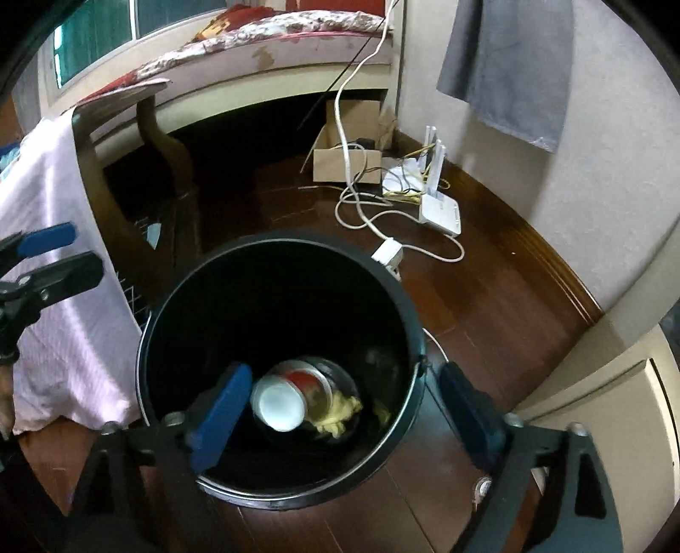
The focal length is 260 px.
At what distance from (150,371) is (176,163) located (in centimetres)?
61.5

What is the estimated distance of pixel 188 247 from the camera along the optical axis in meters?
0.477

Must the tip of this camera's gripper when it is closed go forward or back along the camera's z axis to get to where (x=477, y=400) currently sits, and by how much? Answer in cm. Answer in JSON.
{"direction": "back", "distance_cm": 5.3}

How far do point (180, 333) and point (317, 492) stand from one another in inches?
7.98

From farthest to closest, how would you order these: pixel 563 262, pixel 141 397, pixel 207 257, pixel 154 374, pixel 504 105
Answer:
pixel 563 262, pixel 504 105, pixel 207 257, pixel 154 374, pixel 141 397

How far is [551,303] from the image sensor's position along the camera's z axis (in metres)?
0.490

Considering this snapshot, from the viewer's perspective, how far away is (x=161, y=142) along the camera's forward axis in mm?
456

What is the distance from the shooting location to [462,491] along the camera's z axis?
29.1cm

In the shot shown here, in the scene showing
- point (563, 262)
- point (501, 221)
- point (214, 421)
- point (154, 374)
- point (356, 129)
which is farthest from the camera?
point (356, 129)

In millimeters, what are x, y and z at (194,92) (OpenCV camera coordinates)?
(-410, -554, 474)

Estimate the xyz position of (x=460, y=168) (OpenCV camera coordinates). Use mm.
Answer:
(365, -386, 690)

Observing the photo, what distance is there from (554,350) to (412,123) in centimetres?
85.0

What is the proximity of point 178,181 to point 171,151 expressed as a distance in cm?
9.5

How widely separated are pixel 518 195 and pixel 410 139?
47.9 cm

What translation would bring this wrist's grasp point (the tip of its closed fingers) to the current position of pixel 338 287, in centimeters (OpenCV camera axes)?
(-0.6, -4.2, 14.8)

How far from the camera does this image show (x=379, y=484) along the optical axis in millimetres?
311

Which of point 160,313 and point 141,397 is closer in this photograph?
point 141,397

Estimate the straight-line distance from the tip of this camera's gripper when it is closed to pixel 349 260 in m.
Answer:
0.128

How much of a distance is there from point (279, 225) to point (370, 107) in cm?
56.8

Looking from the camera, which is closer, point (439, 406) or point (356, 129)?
point (439, 406)

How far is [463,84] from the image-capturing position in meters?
0.385

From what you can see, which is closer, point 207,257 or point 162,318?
point 162,318

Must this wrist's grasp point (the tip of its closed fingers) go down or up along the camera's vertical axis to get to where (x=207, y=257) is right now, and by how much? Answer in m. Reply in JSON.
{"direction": "up", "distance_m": 0.072}

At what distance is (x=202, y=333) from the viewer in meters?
0.264

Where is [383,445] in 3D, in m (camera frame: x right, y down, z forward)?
(0.025, 0.094, 0.140)

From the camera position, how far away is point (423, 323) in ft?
1.553

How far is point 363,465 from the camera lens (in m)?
0.133
